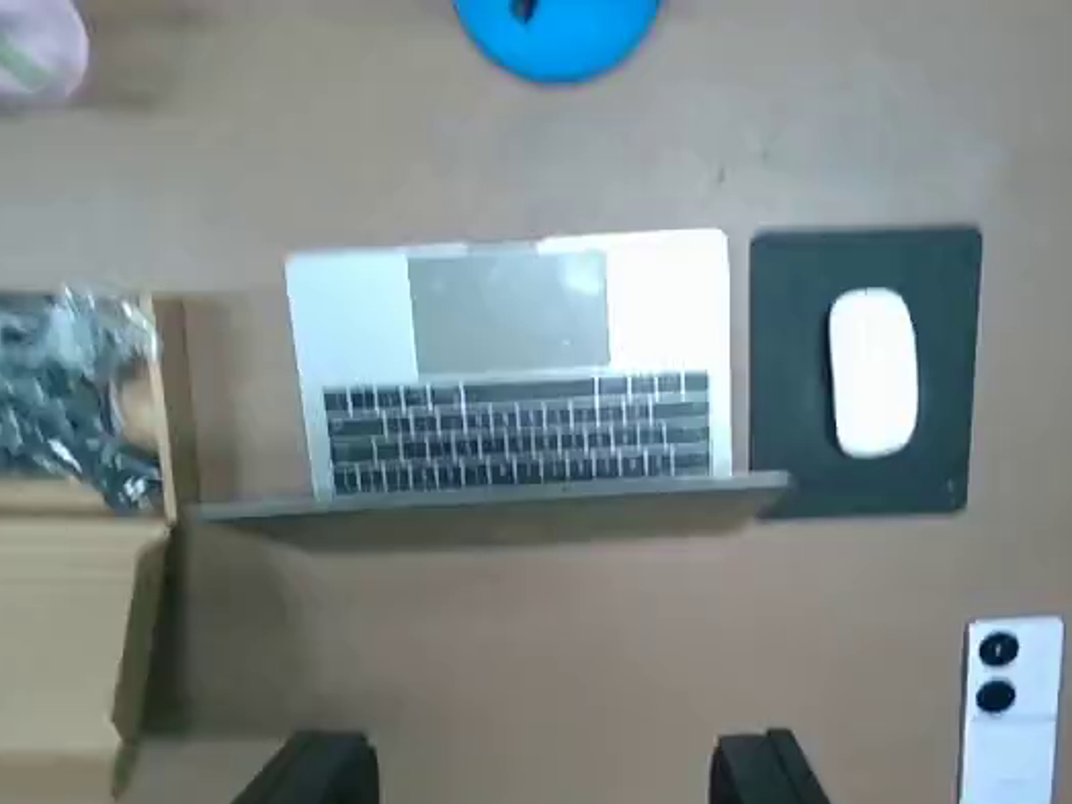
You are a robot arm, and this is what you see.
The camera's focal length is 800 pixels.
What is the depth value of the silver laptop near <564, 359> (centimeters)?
56.1 cm
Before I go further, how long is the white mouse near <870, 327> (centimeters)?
11.6 cm
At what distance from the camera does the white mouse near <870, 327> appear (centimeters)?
54.3 cm
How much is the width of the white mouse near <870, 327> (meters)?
0.059 m
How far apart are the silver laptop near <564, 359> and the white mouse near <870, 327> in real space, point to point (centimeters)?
21.2 cm
